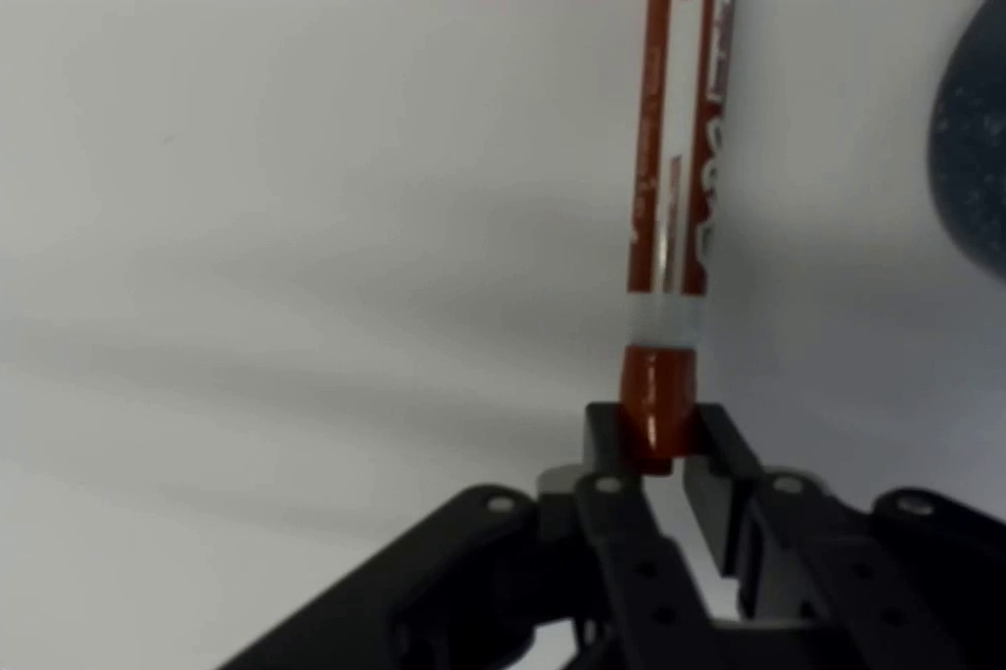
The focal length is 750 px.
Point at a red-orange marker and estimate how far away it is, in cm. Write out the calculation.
Pixel: (667, 164)
Endpoints: (634, 232), (710, 238)
Apparent span = √((710 - 634)² + (238 - 232)²) = 76 px
Physical span ≈ 1.5 cm
Depth = focal length × physical span / apparent span = 750 × 1.5 / 76 = 14.8 cm
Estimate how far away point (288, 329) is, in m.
0.202
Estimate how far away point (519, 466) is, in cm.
22.8
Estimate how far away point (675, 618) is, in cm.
8.8
